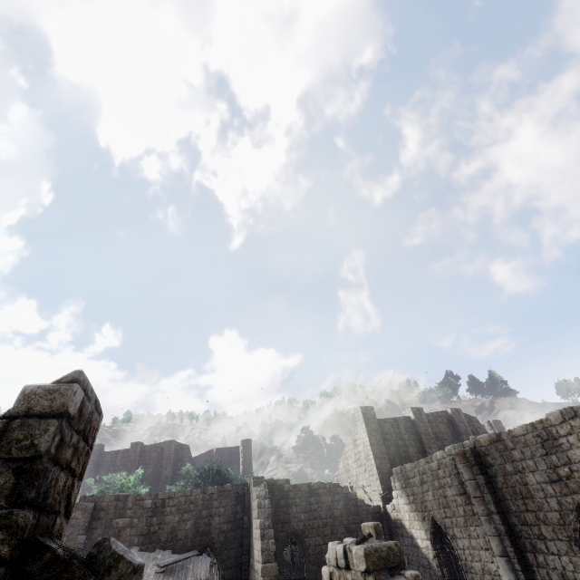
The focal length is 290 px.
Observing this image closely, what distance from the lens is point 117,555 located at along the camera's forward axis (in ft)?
8.95

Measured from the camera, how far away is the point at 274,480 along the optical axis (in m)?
20.1

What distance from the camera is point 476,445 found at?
1398cm

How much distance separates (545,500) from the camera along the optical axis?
11.1m

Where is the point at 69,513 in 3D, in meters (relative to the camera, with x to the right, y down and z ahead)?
(-2.52, 2.55, 3.31)

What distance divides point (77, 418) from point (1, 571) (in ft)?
4.12

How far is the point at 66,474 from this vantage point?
3.11m

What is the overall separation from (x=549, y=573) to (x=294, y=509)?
13.4 m

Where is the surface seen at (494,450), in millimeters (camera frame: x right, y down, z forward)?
(9255, 7285, 13133)

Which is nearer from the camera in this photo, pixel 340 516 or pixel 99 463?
pixel 340 516

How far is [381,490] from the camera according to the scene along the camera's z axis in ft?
69.6

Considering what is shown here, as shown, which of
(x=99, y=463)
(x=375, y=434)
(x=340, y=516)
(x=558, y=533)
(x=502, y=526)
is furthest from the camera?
(x=99, y=463)

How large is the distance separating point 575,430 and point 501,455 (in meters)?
3.50

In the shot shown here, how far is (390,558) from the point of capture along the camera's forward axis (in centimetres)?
538

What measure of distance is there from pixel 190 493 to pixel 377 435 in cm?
1445

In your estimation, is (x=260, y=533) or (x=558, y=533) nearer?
(x=558, y=533)

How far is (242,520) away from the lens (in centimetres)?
1833

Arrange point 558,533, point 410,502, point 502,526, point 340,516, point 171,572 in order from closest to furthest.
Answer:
point 558,533, point 502,526, point 171,572, point 410,502, point 340,516

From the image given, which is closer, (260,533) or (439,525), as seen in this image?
(260,533)

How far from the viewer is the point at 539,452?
11.4m

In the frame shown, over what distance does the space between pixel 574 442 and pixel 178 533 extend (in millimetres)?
20289

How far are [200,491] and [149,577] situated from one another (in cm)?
623

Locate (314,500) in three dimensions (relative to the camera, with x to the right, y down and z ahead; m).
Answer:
(1.65, 14.49, 19.94)
